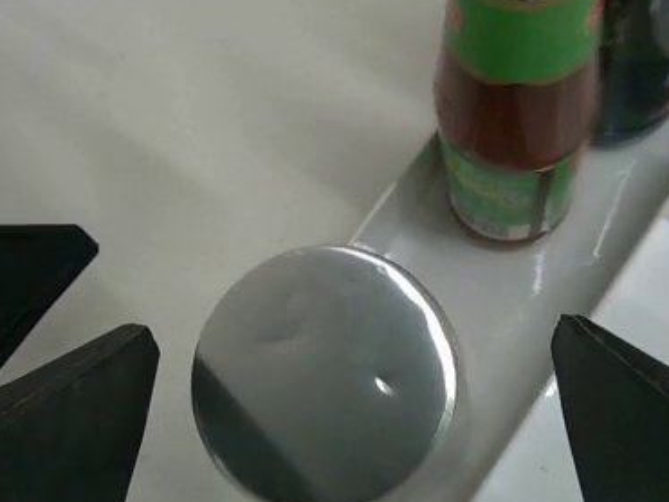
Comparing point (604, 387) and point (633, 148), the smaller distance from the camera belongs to point (604, 387).
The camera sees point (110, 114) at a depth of 36.4 centimeters.
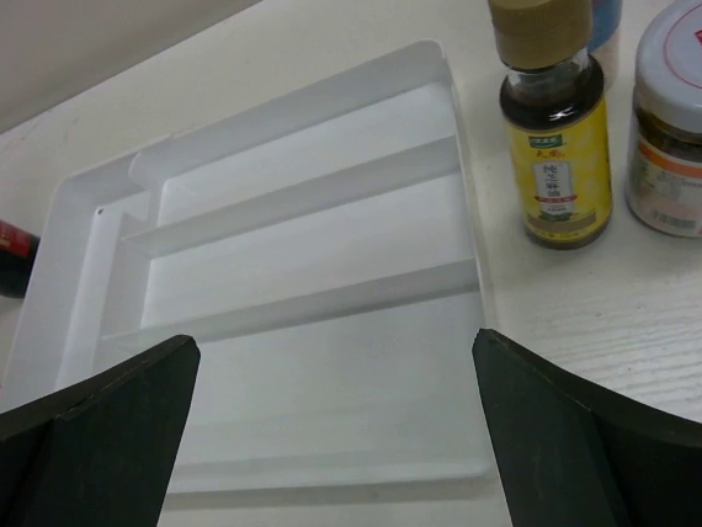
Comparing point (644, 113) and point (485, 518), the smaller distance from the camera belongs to point (644, 113).
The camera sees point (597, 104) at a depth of 17.5 centimeters.
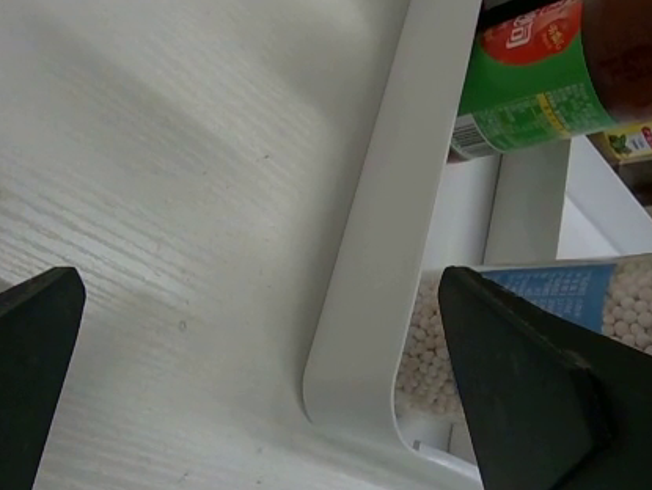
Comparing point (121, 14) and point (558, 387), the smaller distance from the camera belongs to point (558, 387).
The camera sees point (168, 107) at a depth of 19.4 centimeters.
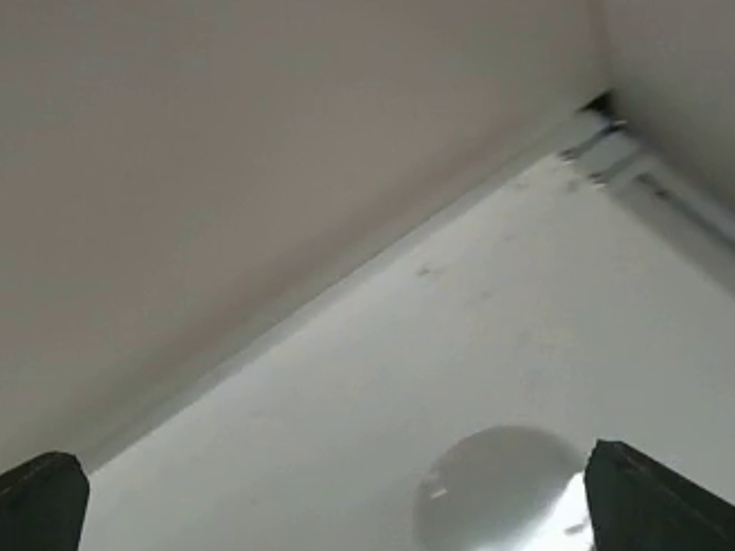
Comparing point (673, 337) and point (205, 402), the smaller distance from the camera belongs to point (673, 337).
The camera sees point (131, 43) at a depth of 41.2 centimeters.
